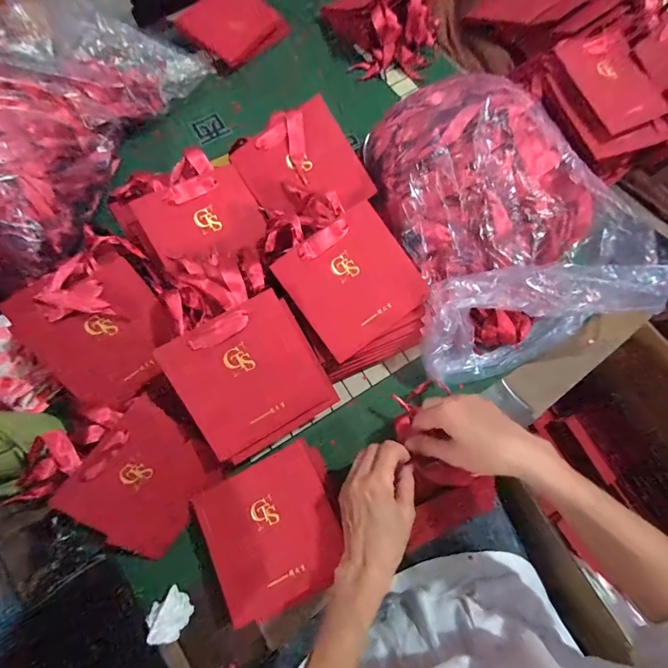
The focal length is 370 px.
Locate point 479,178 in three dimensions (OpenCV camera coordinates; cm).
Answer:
(17.3, -18.5, 43.8)

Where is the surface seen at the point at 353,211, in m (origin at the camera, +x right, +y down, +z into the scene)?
(0.023, -0.144, 0.434)

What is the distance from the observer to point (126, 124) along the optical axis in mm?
592

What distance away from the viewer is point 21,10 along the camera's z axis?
0.522 m

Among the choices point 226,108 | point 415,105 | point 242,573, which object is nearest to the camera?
point 242,573

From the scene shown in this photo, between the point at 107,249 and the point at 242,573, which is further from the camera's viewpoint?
the point at 107,249

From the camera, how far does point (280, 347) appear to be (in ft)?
1.335

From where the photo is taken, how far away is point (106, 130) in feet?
1.906

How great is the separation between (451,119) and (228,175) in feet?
0.916

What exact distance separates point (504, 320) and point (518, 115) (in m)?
0.240

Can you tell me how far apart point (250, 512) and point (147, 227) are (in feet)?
1.129

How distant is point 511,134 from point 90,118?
23.67 inches

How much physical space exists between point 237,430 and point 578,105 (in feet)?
1.926

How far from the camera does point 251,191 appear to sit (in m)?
0.469

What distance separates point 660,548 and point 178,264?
0.554m

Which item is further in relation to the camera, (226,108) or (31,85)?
(226,108)

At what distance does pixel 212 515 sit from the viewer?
405 mm

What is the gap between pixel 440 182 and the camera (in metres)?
0.442

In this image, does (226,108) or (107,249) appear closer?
(107,249)

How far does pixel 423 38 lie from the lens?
64.1 cm

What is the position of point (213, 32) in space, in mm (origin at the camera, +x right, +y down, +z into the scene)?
(-215, -536, 655)

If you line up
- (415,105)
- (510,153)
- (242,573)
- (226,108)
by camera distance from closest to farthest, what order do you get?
(242,573) < (510,153) < (415,105) < (226,108)

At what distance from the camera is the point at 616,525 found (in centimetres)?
31.2
